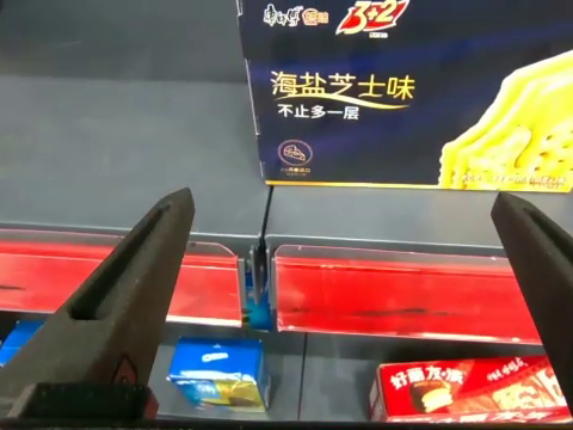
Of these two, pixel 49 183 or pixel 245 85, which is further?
pixel 245 85

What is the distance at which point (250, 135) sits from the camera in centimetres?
23.8

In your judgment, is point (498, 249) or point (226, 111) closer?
point (498, 249)

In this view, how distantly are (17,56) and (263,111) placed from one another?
243 millimetres

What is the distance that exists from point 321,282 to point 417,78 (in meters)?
0.10

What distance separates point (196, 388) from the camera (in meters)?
0.43

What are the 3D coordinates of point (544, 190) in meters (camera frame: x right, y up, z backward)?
(0.135, 0.013, -0.193)

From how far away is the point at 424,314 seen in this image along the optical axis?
18.5 cm

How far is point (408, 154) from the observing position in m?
0.18

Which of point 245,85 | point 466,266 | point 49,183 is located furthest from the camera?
point 245,85

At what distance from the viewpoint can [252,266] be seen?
195mm

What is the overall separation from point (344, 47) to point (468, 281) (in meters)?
0.12

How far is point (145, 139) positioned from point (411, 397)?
35.4cm

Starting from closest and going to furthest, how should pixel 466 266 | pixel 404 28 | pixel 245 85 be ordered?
pixel 404 28 < pixel 466 266 < pixel 245 85

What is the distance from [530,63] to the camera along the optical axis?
0.14m

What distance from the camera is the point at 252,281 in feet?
0.65

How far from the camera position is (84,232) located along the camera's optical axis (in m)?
0.20

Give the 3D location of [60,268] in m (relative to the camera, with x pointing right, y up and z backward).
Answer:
(-0.113, -0.027, -0.204)

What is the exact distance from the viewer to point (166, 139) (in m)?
0.24

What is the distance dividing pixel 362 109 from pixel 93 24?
273 millimetres

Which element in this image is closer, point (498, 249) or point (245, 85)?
point (498, 249)

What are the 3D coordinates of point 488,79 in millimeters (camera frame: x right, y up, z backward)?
(82, 55, -151)

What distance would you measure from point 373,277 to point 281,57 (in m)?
0.10
